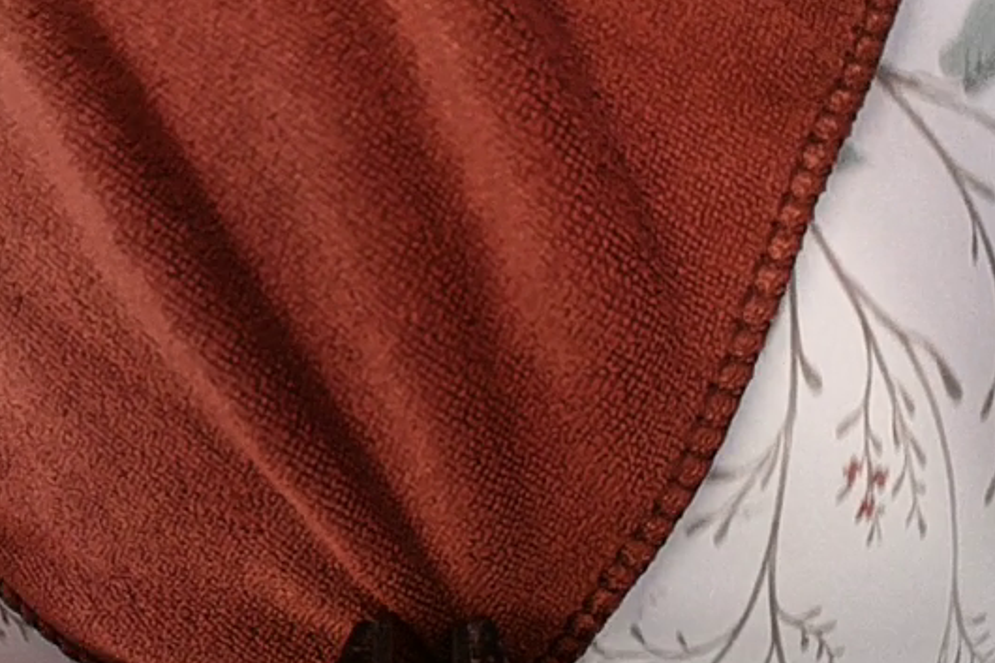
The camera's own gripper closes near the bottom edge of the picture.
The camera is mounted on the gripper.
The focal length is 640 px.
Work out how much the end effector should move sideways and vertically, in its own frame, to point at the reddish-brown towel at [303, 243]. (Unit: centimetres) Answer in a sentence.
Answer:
To center the reddish-brown towel at [303, 243] on the tool axis, the gripper moves 1.6 cm to the left and 5.9 cm up.
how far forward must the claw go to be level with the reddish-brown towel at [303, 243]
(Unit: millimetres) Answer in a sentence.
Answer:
The approach-axis offset between the TCP and the reddish-brown towel at [303, 243] is 20 mm.
